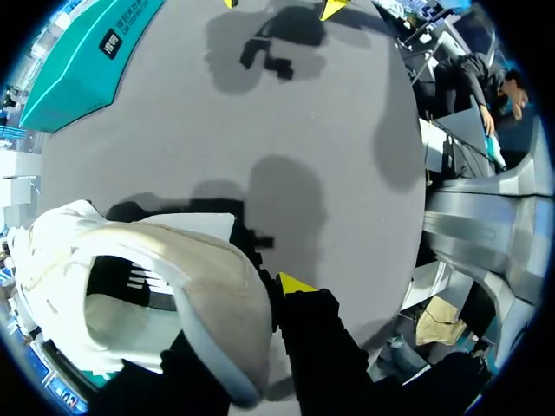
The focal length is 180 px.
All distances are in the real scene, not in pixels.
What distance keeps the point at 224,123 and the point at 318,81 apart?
164 mm

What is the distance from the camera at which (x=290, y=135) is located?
241 millimetres

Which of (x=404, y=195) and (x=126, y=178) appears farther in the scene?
(x=404, y=195)

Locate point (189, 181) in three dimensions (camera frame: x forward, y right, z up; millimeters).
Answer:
(234, -112, 35)

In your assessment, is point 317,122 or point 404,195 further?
point 404,195

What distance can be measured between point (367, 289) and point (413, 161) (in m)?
0.257

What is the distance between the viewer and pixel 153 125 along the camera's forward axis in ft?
0.715

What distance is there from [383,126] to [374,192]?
12.2 cm

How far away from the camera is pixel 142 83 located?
204mm

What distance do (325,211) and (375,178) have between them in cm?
10.3

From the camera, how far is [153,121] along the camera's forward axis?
21.7 centimetres

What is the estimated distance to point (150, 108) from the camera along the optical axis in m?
0.214

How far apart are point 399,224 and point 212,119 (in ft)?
1.159

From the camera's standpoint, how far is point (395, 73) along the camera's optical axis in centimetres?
24.5

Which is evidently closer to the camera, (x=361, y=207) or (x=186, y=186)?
(x=186, y=186)

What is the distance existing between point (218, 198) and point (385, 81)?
0.379 meters

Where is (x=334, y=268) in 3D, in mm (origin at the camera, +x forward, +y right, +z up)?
(267, 99, -96)

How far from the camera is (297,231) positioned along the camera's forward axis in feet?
0.837

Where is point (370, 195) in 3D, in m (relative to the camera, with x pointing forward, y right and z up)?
(0.261, 0.158, 0.019)

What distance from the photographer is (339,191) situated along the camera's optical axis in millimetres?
256

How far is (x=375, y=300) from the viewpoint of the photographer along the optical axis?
284mm
